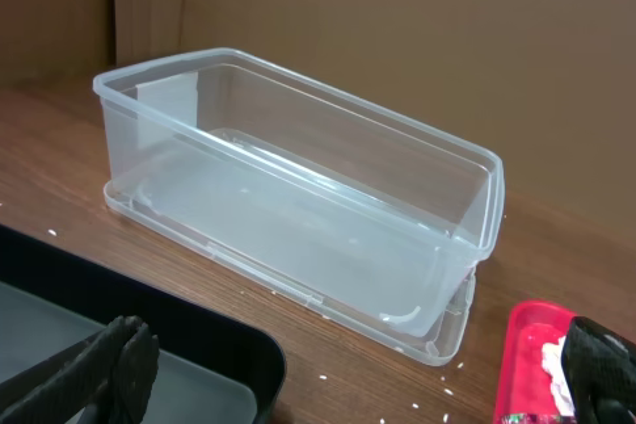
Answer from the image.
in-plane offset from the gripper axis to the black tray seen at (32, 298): 20.9 centimetres left / 10.9 centimetres down
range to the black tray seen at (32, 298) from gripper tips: 27.4 centimetres
